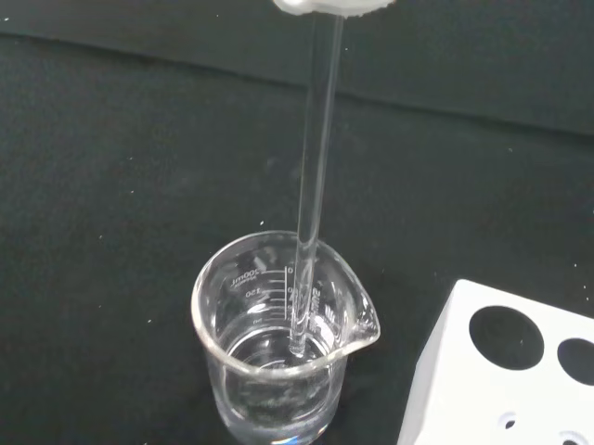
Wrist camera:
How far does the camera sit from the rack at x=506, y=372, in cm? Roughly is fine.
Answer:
22
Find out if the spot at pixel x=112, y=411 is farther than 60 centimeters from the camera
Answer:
no
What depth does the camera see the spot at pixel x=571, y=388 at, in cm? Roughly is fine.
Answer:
22
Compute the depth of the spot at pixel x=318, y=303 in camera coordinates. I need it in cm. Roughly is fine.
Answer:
28
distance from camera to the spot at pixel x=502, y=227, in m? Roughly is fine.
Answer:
0.38
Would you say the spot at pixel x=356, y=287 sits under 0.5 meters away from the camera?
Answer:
yes
